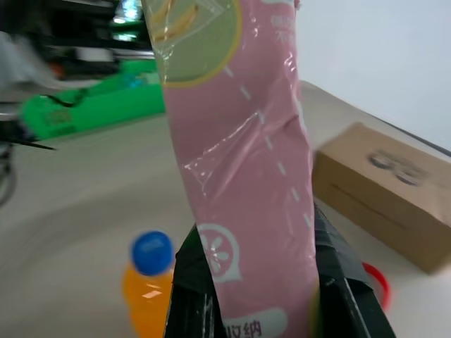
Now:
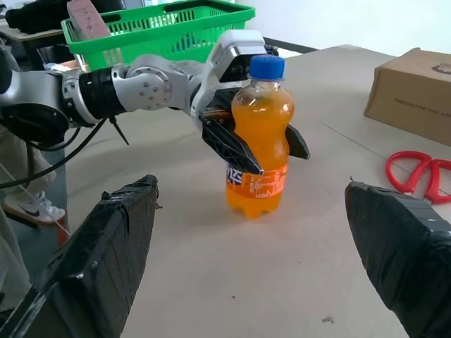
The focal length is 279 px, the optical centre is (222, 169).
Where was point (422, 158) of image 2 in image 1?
hidden
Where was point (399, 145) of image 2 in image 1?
hidden
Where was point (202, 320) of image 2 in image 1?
out of view
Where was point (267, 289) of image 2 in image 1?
out of view
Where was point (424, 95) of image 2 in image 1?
[357, 188]
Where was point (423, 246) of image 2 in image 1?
on the gripper
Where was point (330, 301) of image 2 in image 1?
out of view
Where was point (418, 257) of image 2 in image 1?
on the gripper
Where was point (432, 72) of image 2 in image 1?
[365, 165]
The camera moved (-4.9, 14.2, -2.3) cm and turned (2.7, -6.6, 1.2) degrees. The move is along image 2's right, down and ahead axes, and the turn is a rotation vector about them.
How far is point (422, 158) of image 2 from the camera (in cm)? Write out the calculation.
Same point in image 1: hidden, so can't triangulate
Depth by eye ≈ 35.0 cm
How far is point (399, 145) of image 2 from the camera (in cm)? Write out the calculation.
Same point in image 1: hidden, so can't triangulate
Depth by eye ≈ 38.6 cm
